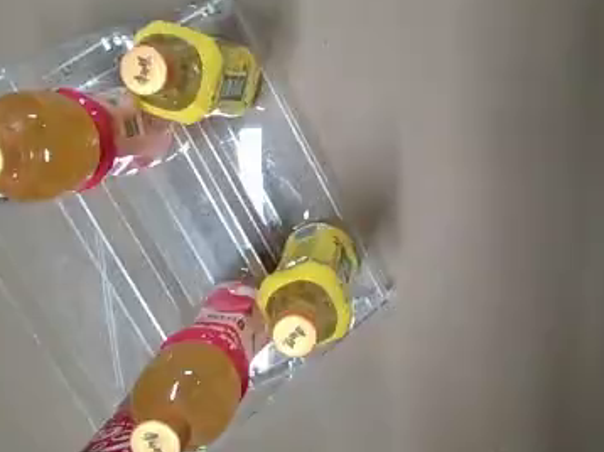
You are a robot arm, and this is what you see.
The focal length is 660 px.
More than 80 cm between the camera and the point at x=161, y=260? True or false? False
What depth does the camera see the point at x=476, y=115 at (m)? 0.584
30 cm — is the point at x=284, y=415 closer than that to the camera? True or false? False
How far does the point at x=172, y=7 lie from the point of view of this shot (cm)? 60.1
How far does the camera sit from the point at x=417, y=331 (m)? 0.631
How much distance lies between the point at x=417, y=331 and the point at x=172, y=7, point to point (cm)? 37.7
